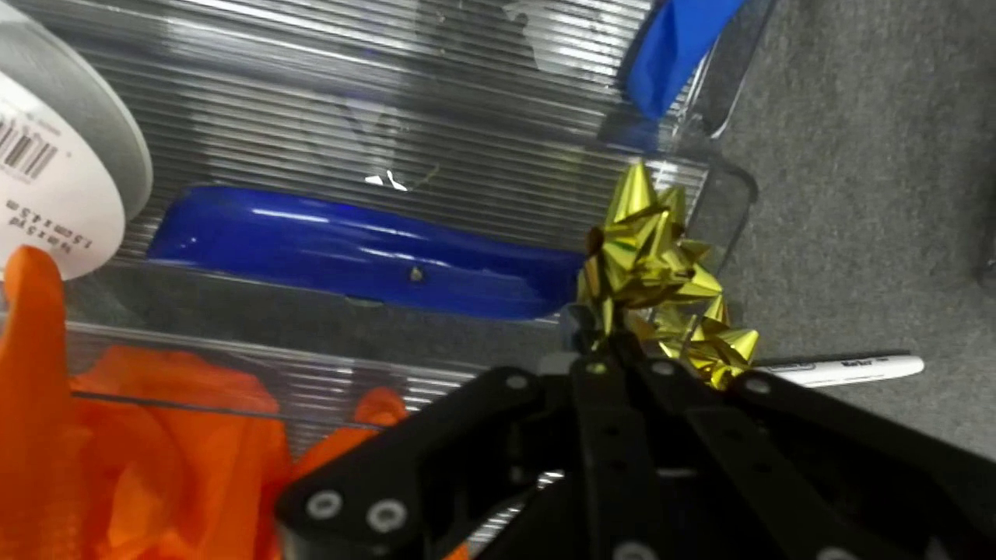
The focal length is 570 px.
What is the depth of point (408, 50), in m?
0.19
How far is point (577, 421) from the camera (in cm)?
10.0
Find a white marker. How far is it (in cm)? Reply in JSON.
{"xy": [818, 374], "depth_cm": 27.4}
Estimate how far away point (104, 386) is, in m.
0.15
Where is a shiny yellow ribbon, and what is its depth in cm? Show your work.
Location: (644, 273)
Opposite edges: (598, 317), (700, 264)
Size in the image = √((700 - 598)² + (317 - 264)²) = 115 px
True size ≈ 3.0 cm
Depth = focal length × true size / size in the image = 570 × 3.0 / 115 = 14.9 cm
